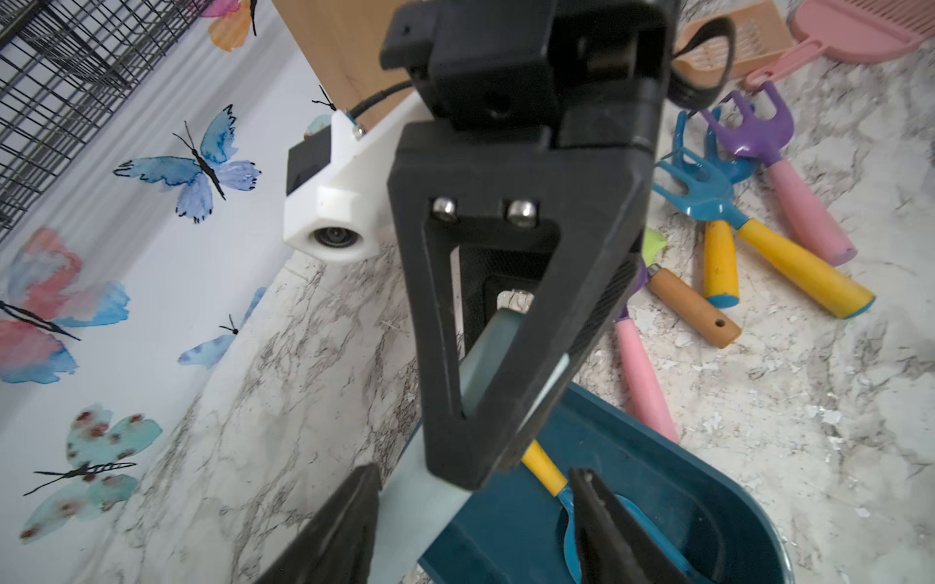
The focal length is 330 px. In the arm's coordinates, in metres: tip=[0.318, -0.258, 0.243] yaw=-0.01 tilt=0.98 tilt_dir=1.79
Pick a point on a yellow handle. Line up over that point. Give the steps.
Yellow handle: pixel (826, 284)
Where the gripper would land: (472, 483)
Gap right in the image ≈ 0.229 m
Gap up in the image ≈ 0.130 m
Image right, in the arm's axes = (cos(yaw), sin(yaw)) = (cos(-0.01), sin(-0.01)) = (1.000, -0.010)
Image up, in the arm's axes = (-sin(yaw), cos(yaw)) = (0.010, 1.000)
Move = gap right × image right + gap up × image up = 0.229 × (1.000, -0.010) + 0.130 × (0.010, 1.000) = (0.230, 0.128) m
Target = tip + move = (0.318, -0.258) + (0.230, 0.128) = (0.548, -0.130) m
Length of the move = √(0.230² + 0.128²) = 0.263 m
Lined up before the move (within 0.02 m)? 0.263 ≥ 0.02, so no
